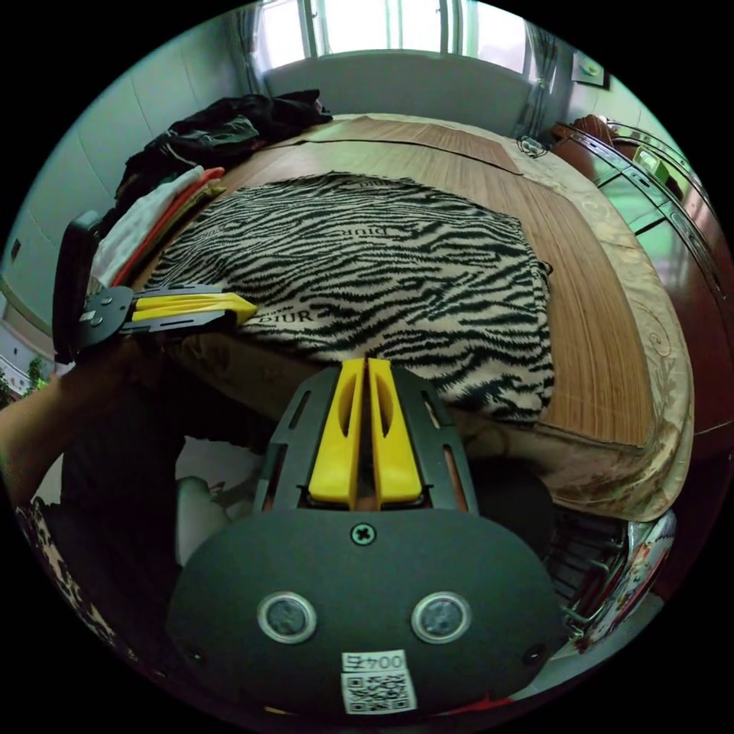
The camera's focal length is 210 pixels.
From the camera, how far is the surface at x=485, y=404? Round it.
About 17 centimetres.
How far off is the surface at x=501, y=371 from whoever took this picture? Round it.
About 18 centimetres.
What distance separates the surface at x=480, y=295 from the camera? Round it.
About 21 centimetres.
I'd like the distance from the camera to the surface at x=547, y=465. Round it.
About 16 centimetres.
